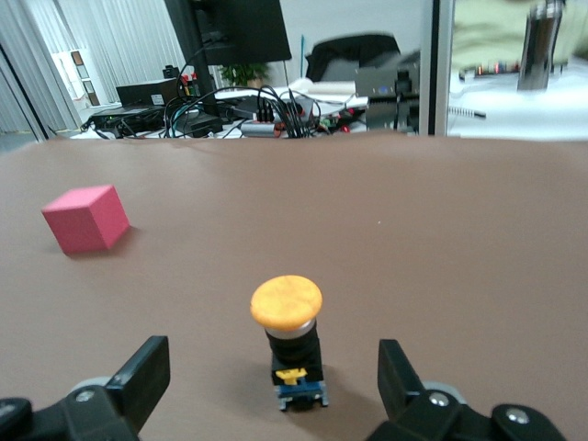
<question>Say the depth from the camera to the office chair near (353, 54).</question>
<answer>193.2 centimeters</answer>
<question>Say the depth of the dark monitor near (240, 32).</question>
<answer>93.0 centimeters</answer>
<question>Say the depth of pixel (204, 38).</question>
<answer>100.7 centimeters</answer>
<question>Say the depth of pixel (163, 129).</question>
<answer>106.3 centimeters</answer>
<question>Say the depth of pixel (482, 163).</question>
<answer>47.9 centimeters</answer>
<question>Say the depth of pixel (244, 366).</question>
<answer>24.4 centimeters</answer>
